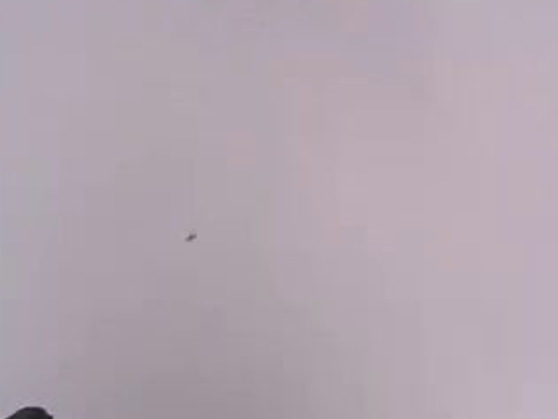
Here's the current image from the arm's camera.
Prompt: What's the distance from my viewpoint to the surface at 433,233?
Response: 0.281 meters

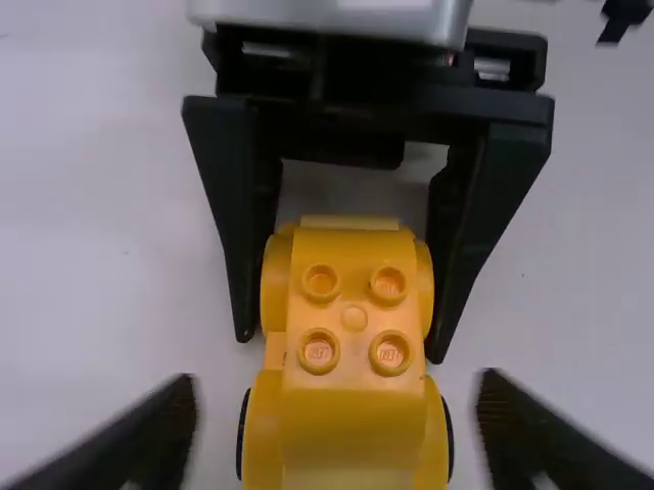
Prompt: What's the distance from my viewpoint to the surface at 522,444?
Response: 0.070 meters

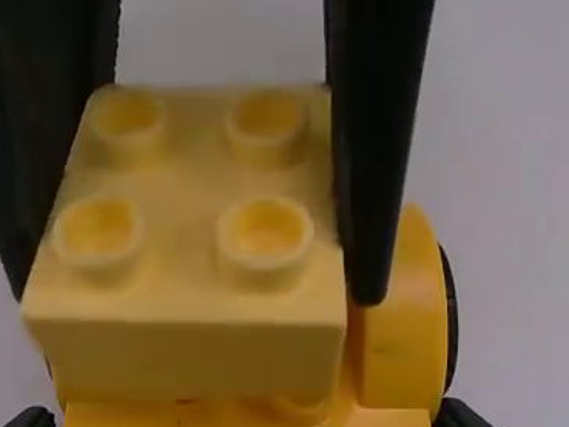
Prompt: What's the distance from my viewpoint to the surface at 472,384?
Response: 0.110 meters

